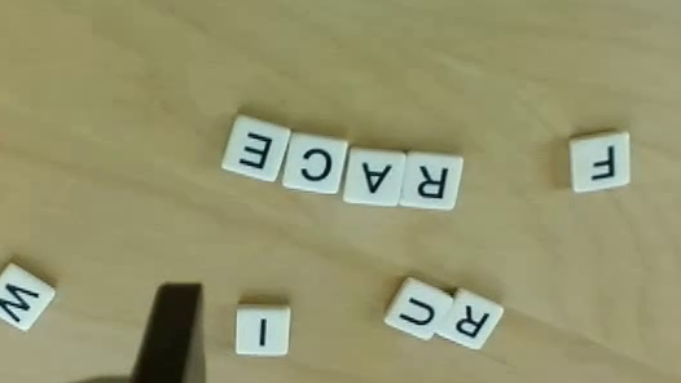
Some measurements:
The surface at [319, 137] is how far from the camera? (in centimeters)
Close to 30.8 centimeters.
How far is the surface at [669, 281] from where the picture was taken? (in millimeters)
Close to 344 millimeters.
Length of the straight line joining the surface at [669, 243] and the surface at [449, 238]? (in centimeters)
The distance is about 7.7 centimeters.
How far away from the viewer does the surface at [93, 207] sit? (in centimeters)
The depth is 31.1 centimeters.
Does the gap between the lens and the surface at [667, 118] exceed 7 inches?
yep
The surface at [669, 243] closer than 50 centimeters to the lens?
yep
